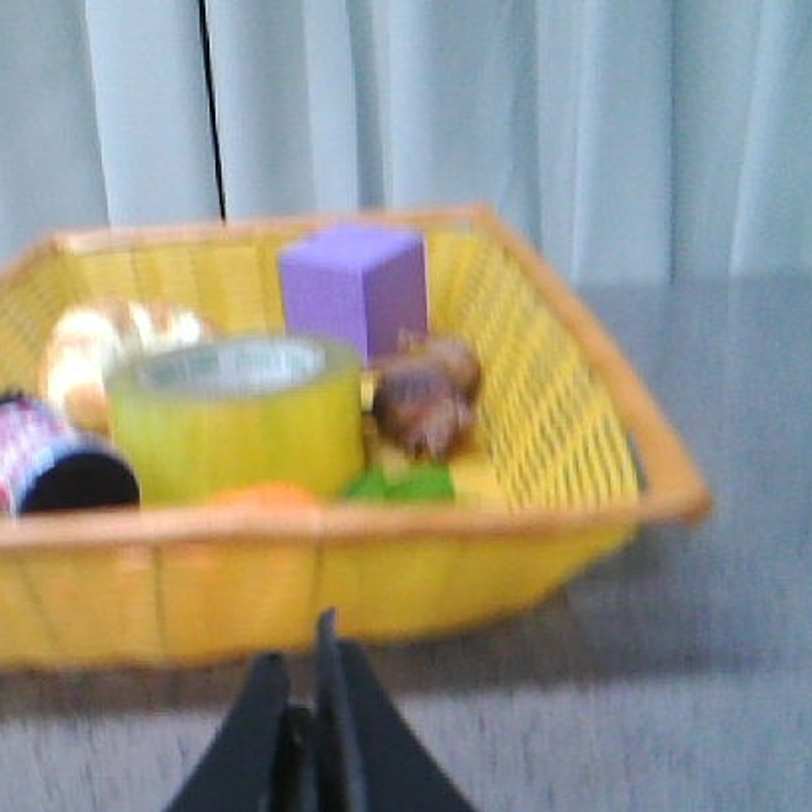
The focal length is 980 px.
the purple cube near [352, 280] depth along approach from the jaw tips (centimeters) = 41.7
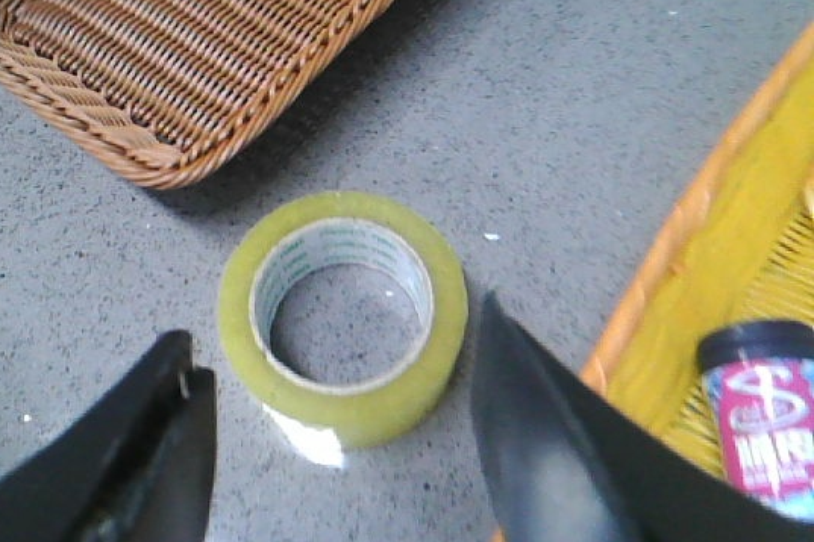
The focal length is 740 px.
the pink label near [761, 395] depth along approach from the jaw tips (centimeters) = 14.6
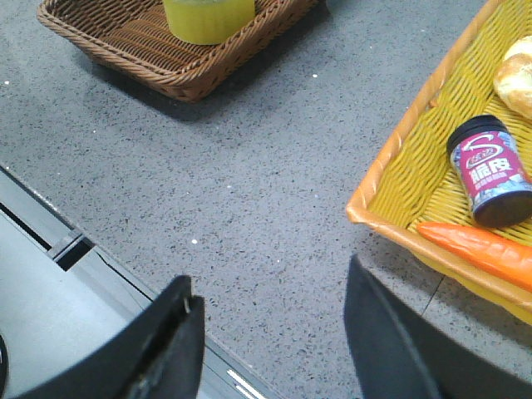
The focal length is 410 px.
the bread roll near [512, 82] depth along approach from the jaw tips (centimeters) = 29.2
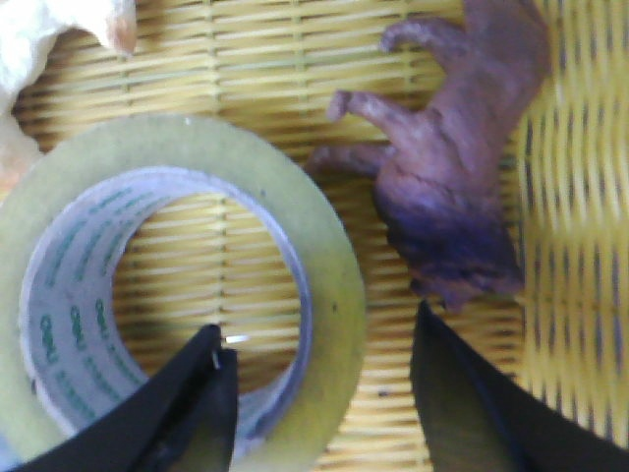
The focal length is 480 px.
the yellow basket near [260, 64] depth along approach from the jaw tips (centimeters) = 9.0
